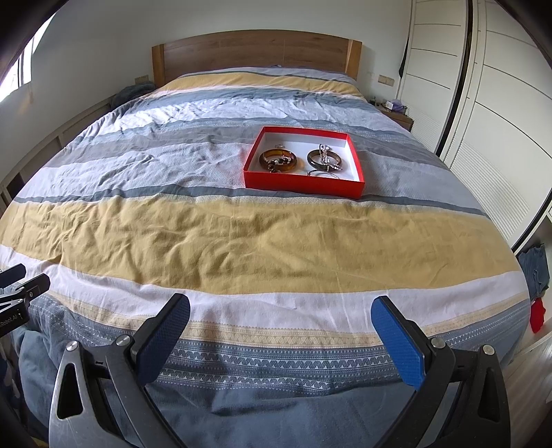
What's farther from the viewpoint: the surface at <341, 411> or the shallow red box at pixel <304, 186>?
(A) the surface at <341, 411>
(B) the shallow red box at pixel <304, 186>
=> (B)
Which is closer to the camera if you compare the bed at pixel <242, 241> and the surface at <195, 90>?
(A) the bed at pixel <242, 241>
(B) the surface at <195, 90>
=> (A)
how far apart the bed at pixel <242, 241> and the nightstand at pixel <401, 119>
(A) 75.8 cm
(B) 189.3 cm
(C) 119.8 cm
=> (B)
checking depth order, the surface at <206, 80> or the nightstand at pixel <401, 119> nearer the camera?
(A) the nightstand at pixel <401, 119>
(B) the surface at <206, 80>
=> (B)
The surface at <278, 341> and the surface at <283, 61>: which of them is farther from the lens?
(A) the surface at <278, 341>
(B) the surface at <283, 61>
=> (B)
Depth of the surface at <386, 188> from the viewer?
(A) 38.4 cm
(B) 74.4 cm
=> (A)
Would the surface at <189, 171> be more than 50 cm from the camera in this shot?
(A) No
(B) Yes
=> (A)
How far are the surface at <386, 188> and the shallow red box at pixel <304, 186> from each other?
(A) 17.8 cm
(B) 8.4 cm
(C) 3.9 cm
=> (A)
